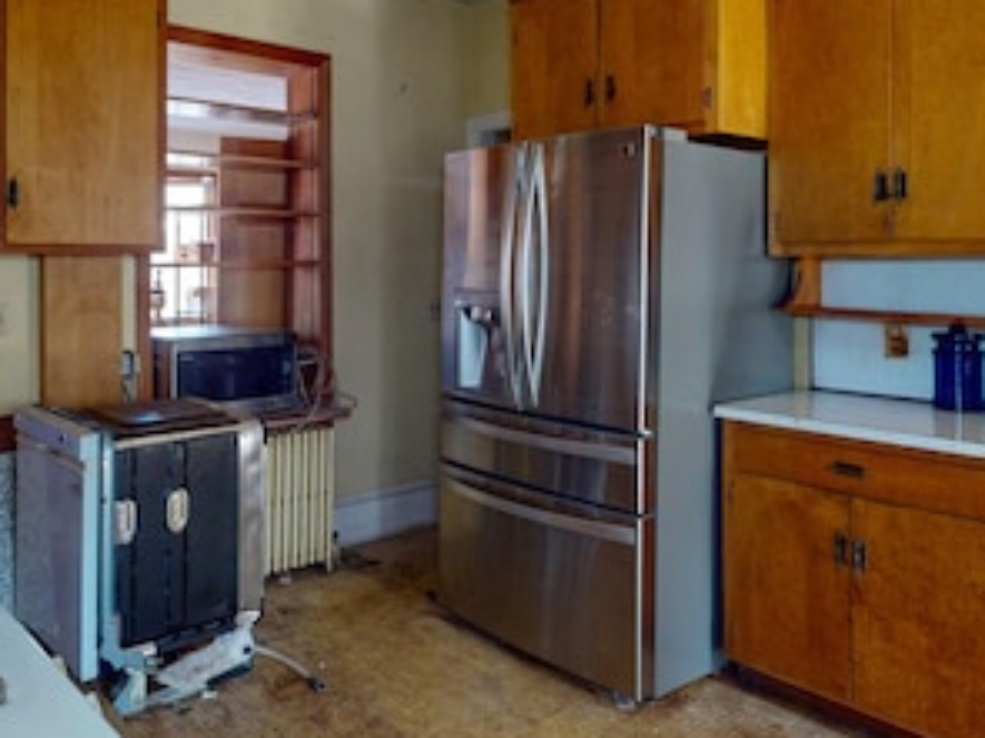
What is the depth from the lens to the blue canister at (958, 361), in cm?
257.0
